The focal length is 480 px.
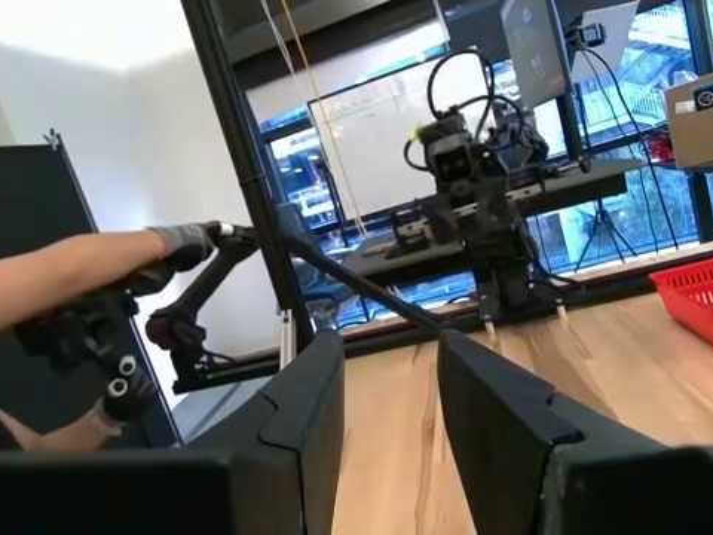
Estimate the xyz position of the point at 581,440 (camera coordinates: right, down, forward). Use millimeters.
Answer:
(28, 22, 61)

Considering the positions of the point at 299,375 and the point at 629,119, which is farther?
the point at 629,119

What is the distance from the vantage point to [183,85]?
3.240 metres

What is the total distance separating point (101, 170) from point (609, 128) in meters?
3.337

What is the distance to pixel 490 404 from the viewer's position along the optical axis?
76 mm

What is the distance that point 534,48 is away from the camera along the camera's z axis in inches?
47.36

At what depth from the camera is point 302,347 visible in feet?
2.713

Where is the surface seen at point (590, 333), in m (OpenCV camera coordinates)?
(0.306, 0.087, 0.631)

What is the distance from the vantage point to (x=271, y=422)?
0.064 meters

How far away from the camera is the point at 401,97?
338.7 cm

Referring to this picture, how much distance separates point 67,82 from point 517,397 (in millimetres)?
3241

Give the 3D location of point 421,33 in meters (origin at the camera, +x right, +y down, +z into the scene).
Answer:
(0.464, -1.689, 3.464)

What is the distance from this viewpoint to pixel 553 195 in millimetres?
1094

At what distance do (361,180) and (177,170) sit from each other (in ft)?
4.254

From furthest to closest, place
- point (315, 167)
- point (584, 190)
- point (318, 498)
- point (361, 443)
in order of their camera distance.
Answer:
point (315, 167) → point (584, 190) → point (361, 443) → point (318, 498)

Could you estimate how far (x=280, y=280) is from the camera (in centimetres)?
80.6

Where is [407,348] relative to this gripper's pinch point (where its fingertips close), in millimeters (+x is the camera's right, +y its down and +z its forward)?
(72, 112, 667)

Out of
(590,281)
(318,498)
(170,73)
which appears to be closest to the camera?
(318,498)

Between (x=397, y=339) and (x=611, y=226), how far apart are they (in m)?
3.130

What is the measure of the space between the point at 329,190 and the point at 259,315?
1.144 metres

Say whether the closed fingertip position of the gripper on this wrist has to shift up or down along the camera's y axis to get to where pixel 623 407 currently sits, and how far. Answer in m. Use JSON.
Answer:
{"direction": "down", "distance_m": 0.116}

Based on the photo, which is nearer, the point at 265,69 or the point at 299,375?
the point at 299,375

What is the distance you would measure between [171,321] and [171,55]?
9.611ft

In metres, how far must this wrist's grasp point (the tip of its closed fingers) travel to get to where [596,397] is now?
0.458

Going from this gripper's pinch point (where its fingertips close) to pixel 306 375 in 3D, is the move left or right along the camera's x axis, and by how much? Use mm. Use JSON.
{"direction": "left", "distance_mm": 18}

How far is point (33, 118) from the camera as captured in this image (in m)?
2.424

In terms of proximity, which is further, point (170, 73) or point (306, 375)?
point (170, 73)
